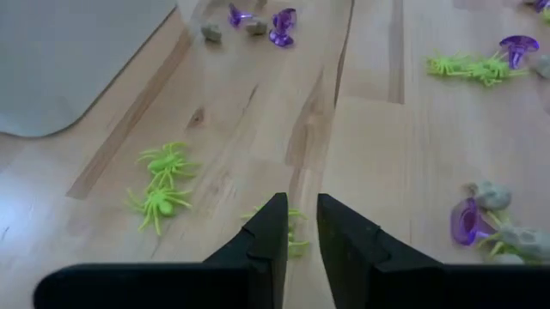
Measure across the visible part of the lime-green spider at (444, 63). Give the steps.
Physical size ~ 2.5 cm
Edges: (427, 62), (464, 65)
Size in the image = sqrt((464 - 427)**2 + (65 - 62)**2) = 37 px
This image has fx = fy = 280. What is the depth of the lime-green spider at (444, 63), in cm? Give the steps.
Distance = focal length * physical size / size in the image = 280 * 2.5 / 37 = 18.9 cm
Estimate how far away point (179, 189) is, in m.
0.14
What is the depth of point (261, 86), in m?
0.18
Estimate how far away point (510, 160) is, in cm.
14.9
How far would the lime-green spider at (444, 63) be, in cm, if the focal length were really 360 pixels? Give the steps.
Distance = focal length * physical size / size in the image = 360 * 2.5 / 37 = 24.3 cm
